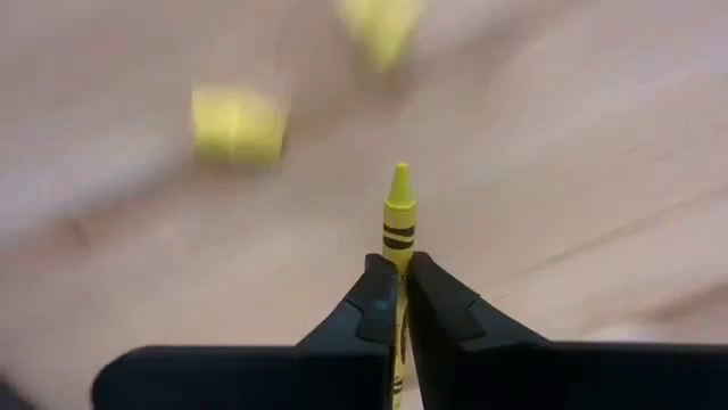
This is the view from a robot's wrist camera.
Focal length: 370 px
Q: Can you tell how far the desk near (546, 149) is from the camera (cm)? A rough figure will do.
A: 11 cm.
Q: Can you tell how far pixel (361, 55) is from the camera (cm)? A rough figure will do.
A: 10 cm.
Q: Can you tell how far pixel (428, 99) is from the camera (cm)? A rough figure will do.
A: 11 cm.
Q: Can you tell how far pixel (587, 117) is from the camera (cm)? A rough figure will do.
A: 11 cm.
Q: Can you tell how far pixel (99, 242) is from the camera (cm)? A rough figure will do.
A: 11 cm.
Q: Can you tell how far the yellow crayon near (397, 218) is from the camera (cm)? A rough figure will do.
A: 10 cm.
